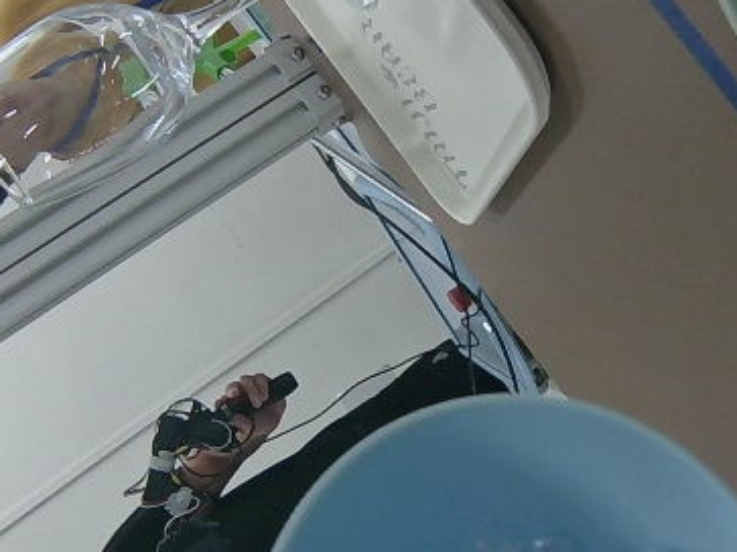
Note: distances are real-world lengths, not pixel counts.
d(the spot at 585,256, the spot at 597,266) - 0.9 centimetres
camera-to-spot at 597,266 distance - 44.3 centimetres
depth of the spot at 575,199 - 41.4 centimetres
